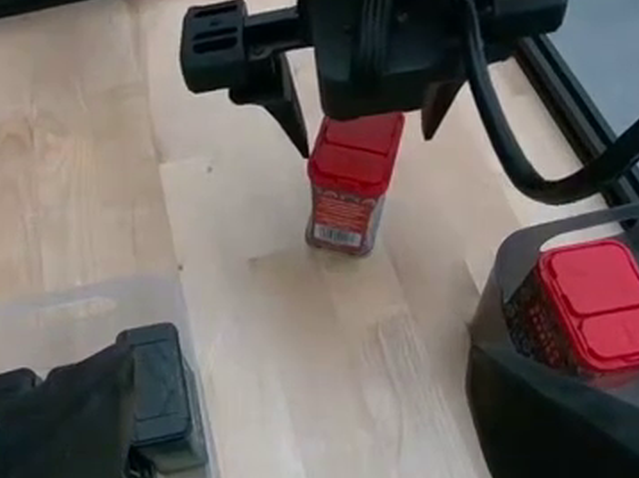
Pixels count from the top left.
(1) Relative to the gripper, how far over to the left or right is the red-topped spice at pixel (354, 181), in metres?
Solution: 0.048 m right or so.
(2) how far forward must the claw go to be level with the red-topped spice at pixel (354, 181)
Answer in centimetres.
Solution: Around 22.8 cm forward.
